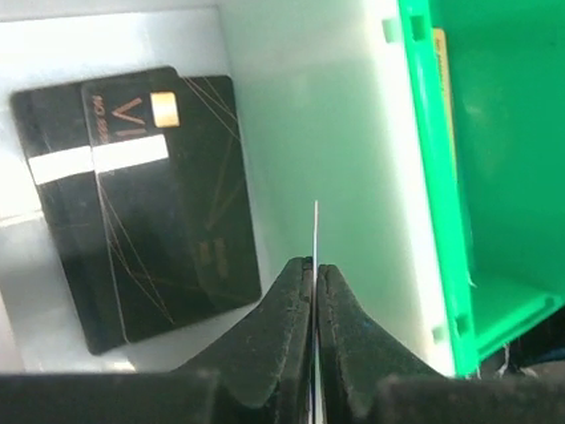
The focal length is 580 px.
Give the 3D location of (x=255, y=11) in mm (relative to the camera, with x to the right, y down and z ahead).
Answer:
(-8, -64, 183)

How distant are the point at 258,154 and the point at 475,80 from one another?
4.65 inches

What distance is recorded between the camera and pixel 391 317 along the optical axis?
0.173 meters

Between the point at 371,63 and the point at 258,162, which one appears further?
the point at 258,162

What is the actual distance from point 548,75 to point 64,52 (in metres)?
0.184

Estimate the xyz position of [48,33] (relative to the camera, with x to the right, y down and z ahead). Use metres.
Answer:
(-0.070, -0.053, 0.175)

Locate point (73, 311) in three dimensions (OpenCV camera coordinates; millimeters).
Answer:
(-65, 31, 184)

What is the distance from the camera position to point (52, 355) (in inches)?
7.11

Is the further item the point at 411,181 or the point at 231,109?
the point at 231,109

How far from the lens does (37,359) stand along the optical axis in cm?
17.8

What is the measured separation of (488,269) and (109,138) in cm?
18.9

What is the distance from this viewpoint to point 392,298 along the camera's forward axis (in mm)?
171

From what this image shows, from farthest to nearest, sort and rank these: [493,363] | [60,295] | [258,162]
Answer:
[493,363]
[258,162]
[60,295]

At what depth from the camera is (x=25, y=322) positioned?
0.176 metres

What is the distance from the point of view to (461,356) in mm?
174

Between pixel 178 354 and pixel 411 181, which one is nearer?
pixel 411 181

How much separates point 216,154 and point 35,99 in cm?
6.1

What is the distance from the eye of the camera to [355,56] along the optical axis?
0.155m

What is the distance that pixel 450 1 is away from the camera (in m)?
0.248

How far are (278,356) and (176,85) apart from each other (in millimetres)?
134

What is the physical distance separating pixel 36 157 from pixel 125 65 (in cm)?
4.1

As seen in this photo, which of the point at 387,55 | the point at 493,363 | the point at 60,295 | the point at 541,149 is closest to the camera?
the point at 387,55

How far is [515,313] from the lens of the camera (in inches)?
9.93
